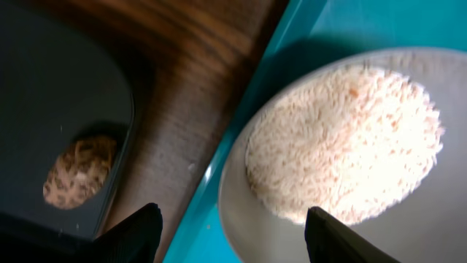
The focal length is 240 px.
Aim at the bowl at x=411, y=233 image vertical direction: down
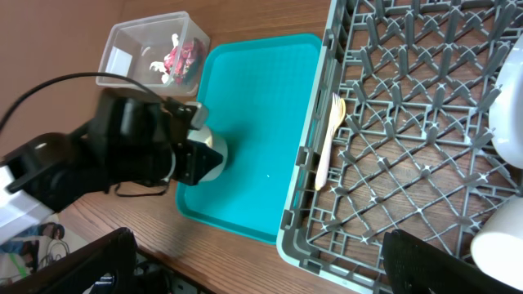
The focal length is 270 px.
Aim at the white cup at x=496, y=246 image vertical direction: down
